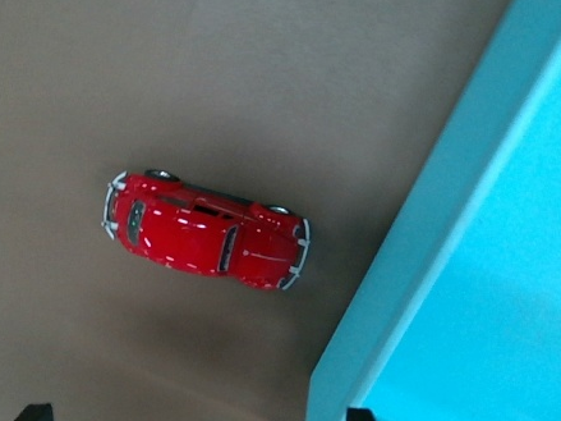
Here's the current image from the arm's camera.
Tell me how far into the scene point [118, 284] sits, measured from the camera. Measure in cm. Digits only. 29.5
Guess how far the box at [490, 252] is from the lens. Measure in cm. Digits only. 28.5
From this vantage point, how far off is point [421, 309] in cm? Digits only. 29.4
